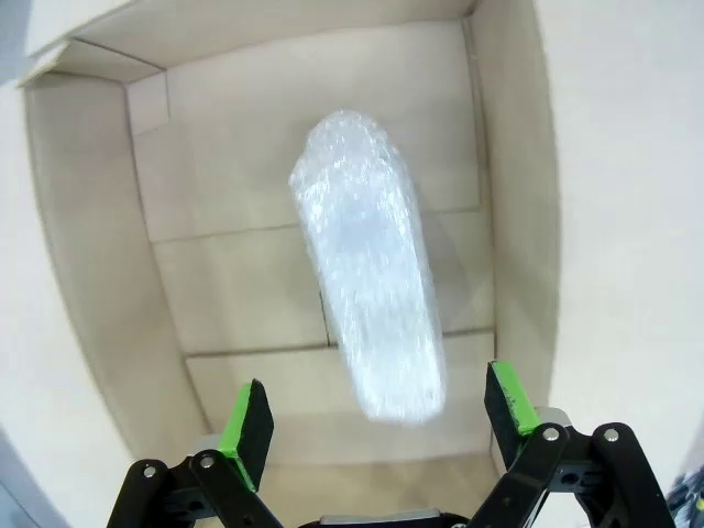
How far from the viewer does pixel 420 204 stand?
253 mm

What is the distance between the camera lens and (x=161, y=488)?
83mm

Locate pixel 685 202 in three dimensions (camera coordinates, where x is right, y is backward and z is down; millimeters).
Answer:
(154, -134, -30)

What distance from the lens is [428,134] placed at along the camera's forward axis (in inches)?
9.40

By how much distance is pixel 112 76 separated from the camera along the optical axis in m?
0.214

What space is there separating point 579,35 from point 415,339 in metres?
0.162

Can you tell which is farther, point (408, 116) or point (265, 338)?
point (265, 338)

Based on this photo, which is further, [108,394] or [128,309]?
[128,309]

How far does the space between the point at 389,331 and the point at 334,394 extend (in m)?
0.129

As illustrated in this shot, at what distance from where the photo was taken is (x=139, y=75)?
0.230 meters

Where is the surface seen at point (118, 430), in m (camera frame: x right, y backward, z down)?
(-0.149, -0.211, 0.105)

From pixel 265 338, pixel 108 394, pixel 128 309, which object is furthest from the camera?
pixel 265 338

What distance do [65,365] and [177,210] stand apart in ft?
0.439

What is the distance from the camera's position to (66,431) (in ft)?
0.685

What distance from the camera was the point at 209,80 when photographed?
237 mm

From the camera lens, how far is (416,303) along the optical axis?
0.192m

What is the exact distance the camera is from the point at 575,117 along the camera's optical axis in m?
0.133

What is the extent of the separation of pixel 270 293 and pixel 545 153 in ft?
0.664

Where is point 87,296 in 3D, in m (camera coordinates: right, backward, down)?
(-0.158, -0.203, 0.017)

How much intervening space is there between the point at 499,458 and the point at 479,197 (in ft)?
0.689

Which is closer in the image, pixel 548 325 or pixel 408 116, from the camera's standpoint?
pixel 548 325

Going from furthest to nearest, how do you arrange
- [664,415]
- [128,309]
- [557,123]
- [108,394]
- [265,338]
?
1. [265,338]
2. [128,309]
3. [108,394]
4. [664,415]
5. [557,123]
